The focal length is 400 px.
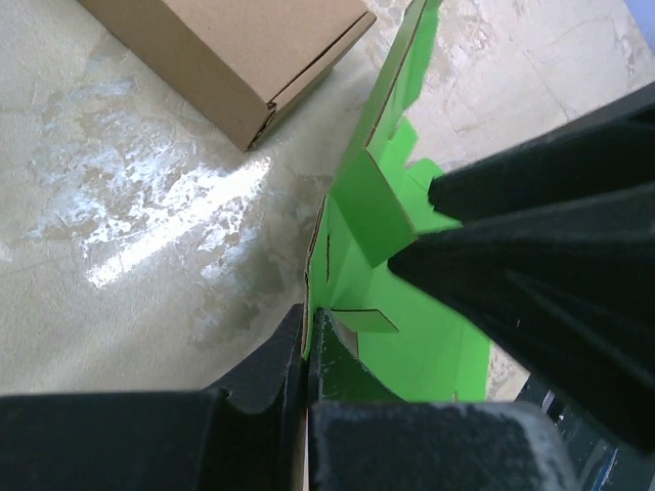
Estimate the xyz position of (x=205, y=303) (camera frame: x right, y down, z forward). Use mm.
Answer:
(-65, 28, 202)

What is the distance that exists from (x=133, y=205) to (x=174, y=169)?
0.028 metres

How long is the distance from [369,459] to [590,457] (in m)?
0.367

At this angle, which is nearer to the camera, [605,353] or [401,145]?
[605,353]

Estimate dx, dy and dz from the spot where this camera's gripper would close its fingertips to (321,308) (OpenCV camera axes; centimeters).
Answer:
(0.4, -0.4, -1.2)

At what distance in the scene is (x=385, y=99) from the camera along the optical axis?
0.129m

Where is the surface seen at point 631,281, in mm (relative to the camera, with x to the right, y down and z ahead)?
(58, 6, 77)

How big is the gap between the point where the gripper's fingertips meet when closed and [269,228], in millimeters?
88

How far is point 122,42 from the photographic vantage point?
0.665 feet

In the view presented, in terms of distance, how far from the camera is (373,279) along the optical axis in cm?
21.8

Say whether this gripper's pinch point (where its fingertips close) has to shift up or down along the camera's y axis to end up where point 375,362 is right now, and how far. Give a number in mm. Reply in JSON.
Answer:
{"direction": "down", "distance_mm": 36}

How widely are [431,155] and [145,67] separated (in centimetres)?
18.9

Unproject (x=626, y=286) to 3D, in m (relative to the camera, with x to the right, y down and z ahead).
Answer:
(0.058, 0.008, 0.079)

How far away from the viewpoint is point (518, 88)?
0.348m

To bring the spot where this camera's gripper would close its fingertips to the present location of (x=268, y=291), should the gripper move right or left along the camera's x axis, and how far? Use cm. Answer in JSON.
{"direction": "left", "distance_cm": 2.8}

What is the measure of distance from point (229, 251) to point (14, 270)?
0.304 ft

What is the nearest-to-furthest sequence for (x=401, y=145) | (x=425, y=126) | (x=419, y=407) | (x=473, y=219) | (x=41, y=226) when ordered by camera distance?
1. (x=419, y=407)
2. (x=473, y=219)
3. (x=41, y=226)
4. (x=401, y=145)
5. (x=425, y=126)

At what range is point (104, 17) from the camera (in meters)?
0.195

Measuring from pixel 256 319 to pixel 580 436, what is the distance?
10.69 inches

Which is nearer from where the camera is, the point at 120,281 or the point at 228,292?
the point at 120,281

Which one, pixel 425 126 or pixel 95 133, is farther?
pixel 425 126

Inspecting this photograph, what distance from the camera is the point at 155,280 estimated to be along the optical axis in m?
0.193

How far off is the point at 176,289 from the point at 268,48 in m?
0.123

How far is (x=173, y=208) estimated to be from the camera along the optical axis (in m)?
0.203

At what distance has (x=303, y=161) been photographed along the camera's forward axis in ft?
0.788

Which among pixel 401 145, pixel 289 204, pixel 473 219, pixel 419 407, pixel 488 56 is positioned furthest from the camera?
pixel 488 56

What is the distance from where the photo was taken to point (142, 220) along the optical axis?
19.5 centimetres
